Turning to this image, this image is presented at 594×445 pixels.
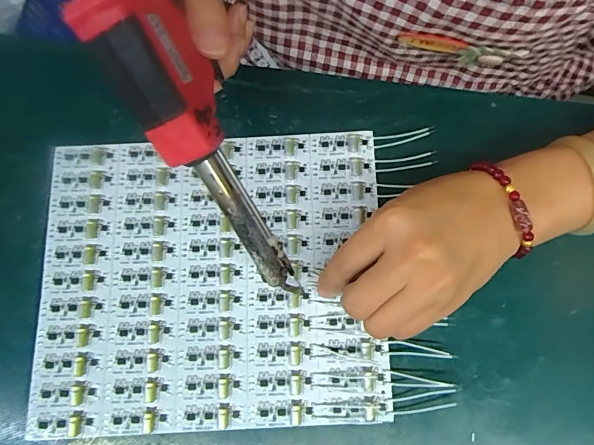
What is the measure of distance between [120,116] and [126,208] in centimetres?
7.2

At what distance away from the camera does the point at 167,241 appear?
0.979 feet

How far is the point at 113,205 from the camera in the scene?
0.308m

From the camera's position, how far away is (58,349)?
28.9 cm

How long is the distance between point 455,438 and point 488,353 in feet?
0.187

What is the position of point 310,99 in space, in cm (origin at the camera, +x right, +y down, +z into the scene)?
(1.1, -9.3, 31.1)

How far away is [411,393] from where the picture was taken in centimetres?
25.8

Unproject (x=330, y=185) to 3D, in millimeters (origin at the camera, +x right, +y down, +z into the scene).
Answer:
(25, -27, 295)

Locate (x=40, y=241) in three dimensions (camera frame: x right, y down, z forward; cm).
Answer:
(-17.9, 1.4, 30.9)

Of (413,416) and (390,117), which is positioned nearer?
(413,416)

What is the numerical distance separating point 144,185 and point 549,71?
1.021 ft

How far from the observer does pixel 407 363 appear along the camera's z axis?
265 millimetres

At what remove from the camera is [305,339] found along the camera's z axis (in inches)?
10.78

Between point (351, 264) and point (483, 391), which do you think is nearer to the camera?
point (351, 264)

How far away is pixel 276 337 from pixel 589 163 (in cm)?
21.8

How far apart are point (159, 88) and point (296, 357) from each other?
0.176 metres

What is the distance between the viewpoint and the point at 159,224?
0.299m

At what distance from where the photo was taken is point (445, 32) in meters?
0.225

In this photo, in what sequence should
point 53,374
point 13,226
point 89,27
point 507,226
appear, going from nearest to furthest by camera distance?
1. point 89,27
2. point 507,226
3. point 53,374
4. point 13,226

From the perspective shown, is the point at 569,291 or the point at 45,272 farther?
the point at 45,272

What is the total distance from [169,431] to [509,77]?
13.51 inches

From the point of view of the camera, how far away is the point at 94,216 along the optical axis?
30.6 centimetres

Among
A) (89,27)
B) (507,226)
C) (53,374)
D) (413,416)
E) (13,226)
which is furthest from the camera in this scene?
(13,226)
